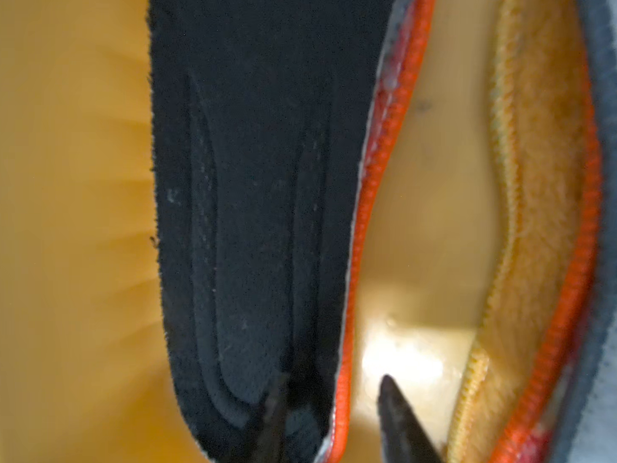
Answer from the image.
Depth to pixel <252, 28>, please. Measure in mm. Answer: Approximately 78 millimetres
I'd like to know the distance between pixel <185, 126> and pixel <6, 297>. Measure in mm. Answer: Approximately 77 millimetres
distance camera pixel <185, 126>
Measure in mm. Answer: Approximately 92 millimetres
